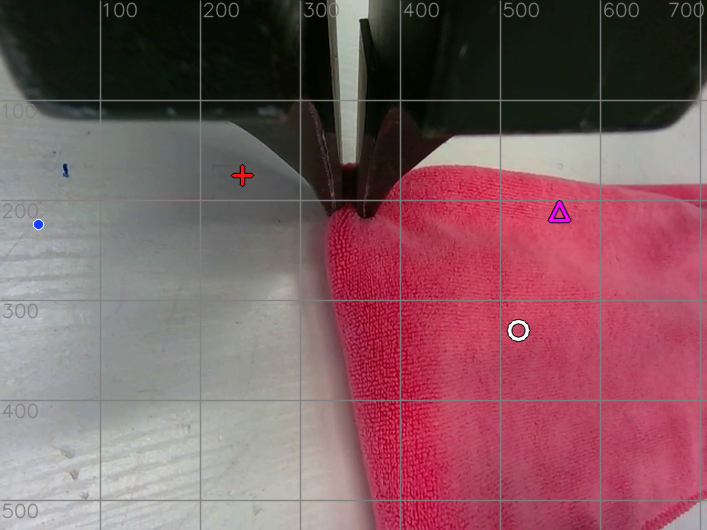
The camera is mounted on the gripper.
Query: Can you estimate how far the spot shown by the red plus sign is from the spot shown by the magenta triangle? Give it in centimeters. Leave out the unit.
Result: 13.4
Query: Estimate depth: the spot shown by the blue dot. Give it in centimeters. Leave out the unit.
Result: 11.0
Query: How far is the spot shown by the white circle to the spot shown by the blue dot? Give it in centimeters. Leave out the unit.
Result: 15.3
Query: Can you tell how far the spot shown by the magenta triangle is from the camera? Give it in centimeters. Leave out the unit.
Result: 18.6
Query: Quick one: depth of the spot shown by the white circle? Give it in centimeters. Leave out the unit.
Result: 15.7
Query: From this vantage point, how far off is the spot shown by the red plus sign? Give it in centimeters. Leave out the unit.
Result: 14.1
